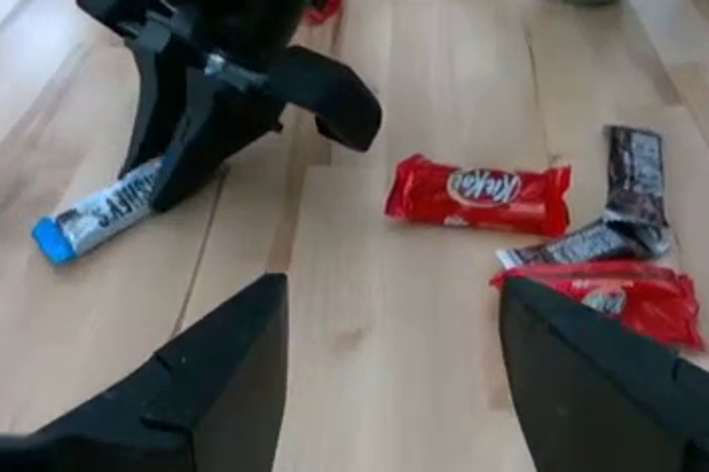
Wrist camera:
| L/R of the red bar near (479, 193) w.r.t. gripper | right |
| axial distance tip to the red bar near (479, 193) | 20.3 centimeters |
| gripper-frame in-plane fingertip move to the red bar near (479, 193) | right by 5.9 centimeters, down by 5.6 centimeters |
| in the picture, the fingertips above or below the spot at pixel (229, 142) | below |
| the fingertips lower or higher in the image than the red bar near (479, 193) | lower |
